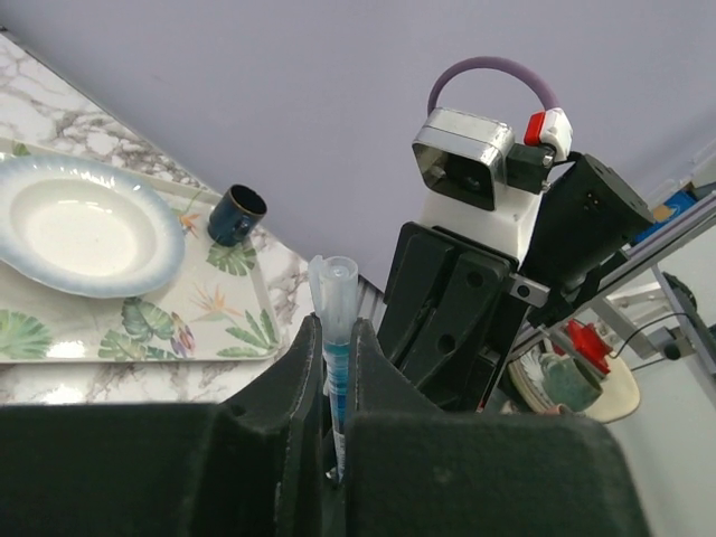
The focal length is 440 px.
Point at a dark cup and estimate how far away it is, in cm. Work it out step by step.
Location: (235, 217)
Endpoints: (215, 241), (254, 192)
Apparent span = sqrt((254 - 215)^2 + (241 - 192)^2) = 63 px
Actual span: about 9.5 cm
Depth = focal length * actual span / apparent span = 440 * 9.5 / 63 = 66.3 cm
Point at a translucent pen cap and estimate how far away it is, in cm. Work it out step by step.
Location: (341, 295)
Endpoints: (313, 300), (356, 300)
Apparent span = 356 - 313 = 43 px
Actual span: about 1.3 cm
Depth = focal length * actual span / apparent span = 440 * 1.3 / 43 = 13.3 cm
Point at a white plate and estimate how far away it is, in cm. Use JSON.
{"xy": [87, 229], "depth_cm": 51.4}
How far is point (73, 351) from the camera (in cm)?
43.1
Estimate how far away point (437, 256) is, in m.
0.212
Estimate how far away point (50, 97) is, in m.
0.640
